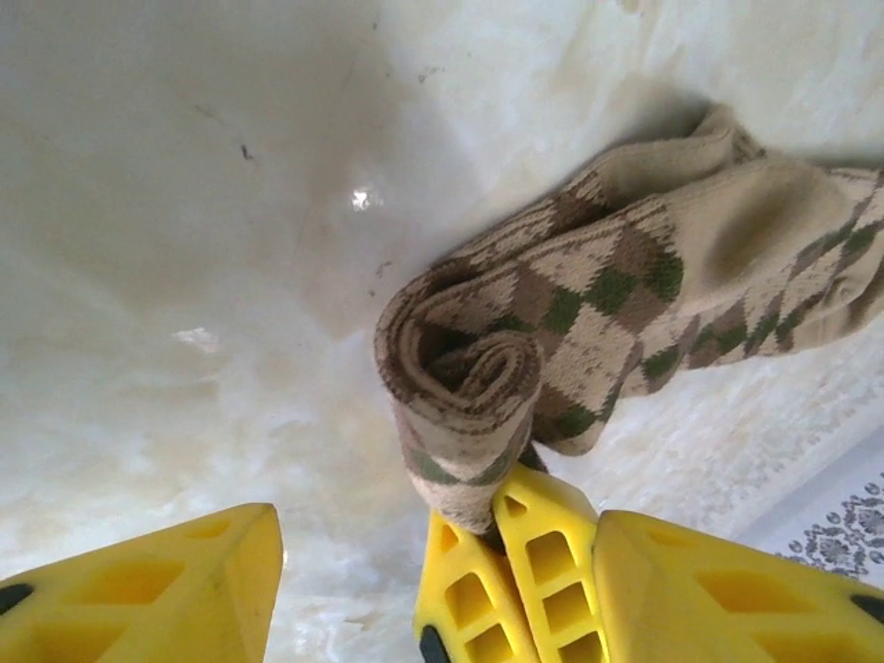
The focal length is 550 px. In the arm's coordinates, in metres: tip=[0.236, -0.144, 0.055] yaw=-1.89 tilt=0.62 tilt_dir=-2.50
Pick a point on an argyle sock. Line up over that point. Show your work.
Argyle sock: at (608, 290)
Where the gripper would land: (336, 366)
Gap right in the image ~ 0.063 m
Gap up in the image ~ 0.008 m
Image right, in the arm's axes = (cos(yaw), sin(yaw)) = (cos(-1.89), sin(-1.89)) = (-0.314, -0.949)
Image up, in the arm's axes = (-sin(yaw), cos(yaw)) = (0.949, -0.314)
Move = gap right * image right + gap up * image up = 0.063 * (-0.314, -0.949) + 0.008 * (0.949, -0.314) = (-0.012, -0.062) m
New position = tip + move = (0.236, -0.144) + (-0.012, -0.062) = (0.224, -0.206) m
Length of the move = sqrt((-0.012)**2 + (-0.062)**2) = 0.063 m
Lined up already (within 0.02 m)? 0.063 >= 0.02, so no
